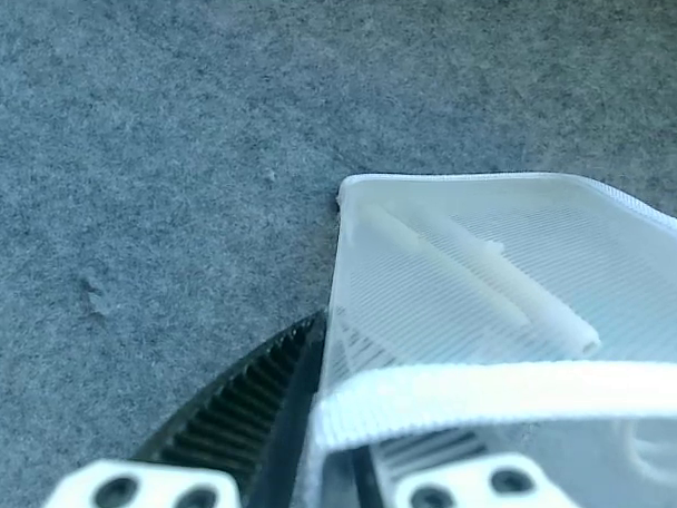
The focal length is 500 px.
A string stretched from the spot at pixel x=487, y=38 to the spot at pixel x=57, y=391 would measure thirty-one centimetres.
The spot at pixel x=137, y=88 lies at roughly twenty-nine centimetres from the camera.
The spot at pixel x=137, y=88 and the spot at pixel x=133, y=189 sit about six centimetres from each other.
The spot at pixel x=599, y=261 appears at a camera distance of twenty-six centimetres.
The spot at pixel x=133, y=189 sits twenty-eight centimetres from the camera.
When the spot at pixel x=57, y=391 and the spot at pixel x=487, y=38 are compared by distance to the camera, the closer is the spot at pixel x=57, y=391.
